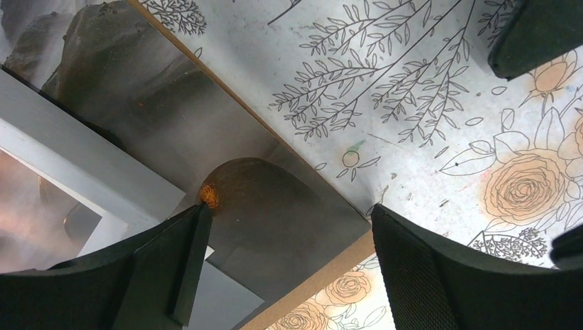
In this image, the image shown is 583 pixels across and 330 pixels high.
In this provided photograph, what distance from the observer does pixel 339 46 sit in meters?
0.12

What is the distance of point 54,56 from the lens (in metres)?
0.12

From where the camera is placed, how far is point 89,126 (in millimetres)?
135

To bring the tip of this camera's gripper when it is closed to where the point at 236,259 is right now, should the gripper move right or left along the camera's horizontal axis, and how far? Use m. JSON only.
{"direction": "left", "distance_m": 0.030}

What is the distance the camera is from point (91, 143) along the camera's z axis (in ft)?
0.42

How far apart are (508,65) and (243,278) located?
162 mm

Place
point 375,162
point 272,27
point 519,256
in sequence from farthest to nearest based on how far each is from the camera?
point 519,256
point 375,162
point 272,27

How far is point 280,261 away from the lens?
0.17 metres

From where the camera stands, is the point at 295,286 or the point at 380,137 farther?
the point at 295,286

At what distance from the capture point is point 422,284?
8.7 centimetres

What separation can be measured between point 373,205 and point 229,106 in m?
0.09

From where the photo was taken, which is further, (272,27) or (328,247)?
(328,247)

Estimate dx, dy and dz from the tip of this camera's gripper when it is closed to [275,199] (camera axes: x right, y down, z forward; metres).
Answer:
(-0.007, -0.003, -0.001)

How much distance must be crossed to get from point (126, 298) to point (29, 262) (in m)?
0.15

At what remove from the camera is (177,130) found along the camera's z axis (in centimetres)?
13.5

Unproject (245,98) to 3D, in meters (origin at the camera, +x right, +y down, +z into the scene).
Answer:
(-0.021, -0.031, 0.131)

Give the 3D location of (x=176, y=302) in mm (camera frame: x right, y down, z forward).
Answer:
(-42, 48, 105)

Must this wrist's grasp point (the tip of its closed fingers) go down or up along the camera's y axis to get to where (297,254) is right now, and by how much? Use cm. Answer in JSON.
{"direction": "down", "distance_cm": 2.8}

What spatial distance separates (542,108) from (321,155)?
0.327 feet

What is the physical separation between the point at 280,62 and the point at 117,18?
6.8 cm

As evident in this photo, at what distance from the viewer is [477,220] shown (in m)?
0.15

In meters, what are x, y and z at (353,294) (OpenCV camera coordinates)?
(0.036, 0.076, 0.176)

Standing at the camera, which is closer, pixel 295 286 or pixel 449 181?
pixel 449 181

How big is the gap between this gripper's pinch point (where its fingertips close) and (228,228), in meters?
0.04

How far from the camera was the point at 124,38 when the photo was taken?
0.12 meters

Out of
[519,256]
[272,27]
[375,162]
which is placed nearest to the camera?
[272,27]
